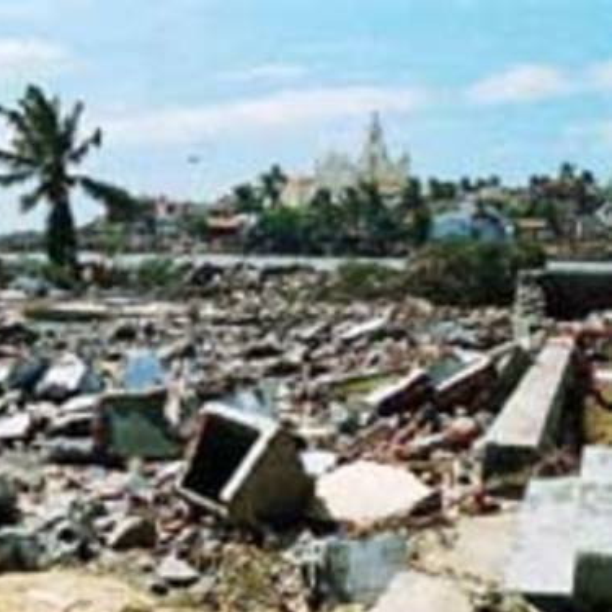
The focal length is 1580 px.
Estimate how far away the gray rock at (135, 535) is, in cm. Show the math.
Edges: (107, 539), (157, 535)
True size ≈ 28.8 cm
Size in the image = √((157 − 107)² + (539 − 535)²) = 50 px
Depth = focal length × true size ÷ size in the image = 1580 × 28.8 ÷ 50 = 910.1 cm
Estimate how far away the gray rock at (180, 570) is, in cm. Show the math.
Edges: (154, 572), (200, 572)
True size ≈ 23.2 cm
Size in the image = 200 − 154 = 46 px
Depth = focal length × true size ÷ size in the image = 1580 × 23.2 ÷ 46 = 796.9 cm
